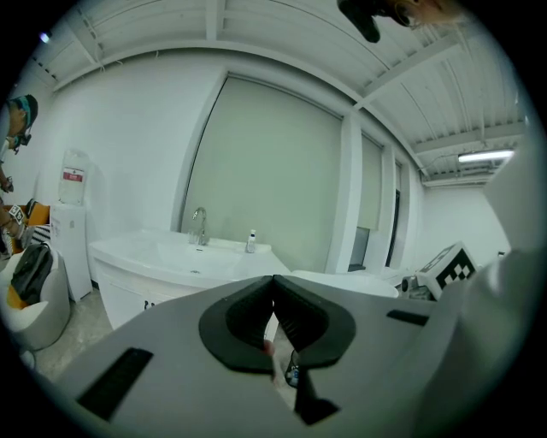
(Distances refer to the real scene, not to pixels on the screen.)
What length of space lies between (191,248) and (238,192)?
1.889 feet

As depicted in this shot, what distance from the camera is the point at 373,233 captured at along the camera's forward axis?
1.797 metres

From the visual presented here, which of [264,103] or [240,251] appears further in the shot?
[264,103]

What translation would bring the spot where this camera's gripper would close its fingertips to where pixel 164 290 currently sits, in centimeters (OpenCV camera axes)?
(-46.0, 25.3, 28.9)

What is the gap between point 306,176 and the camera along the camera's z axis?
1.253 m

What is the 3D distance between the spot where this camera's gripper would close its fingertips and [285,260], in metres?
1.183

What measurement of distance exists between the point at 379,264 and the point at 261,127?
7.960ft

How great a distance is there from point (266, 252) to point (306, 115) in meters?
1.532

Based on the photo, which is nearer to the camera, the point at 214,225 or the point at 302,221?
the point at 214,225

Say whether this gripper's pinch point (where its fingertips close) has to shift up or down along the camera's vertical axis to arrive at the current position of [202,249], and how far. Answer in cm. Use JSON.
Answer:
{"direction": "down", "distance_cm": 15.6}

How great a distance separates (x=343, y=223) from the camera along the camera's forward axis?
1.299 meters

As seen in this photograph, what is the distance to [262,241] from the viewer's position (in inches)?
45.21

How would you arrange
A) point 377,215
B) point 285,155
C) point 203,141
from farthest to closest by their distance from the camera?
point 377,215 → point 285,155 → point 203,141

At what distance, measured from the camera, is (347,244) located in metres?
1.290

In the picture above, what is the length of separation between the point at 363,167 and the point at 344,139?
1.627ft

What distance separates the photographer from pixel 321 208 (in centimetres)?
133.0

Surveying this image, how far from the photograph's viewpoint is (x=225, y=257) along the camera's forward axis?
0.791m

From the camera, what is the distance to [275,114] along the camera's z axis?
1122mm

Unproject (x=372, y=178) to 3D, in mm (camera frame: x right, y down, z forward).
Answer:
(1483, -578, 1607)

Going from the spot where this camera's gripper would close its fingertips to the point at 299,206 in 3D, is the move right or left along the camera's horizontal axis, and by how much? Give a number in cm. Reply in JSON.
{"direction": "right", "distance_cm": 25.3}

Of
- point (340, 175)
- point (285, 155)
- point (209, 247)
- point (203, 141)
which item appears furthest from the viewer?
point (340, 175)

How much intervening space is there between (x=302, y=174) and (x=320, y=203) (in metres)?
0.355

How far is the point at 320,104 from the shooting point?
4.170 ft

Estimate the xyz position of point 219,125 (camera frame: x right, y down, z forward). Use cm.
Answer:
(-48.7, -83.2, 97.5)

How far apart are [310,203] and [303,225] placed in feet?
0.783

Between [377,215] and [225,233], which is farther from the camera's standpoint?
[377,215]

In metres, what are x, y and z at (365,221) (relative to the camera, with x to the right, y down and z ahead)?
(1.301, 0.071, 1.589)
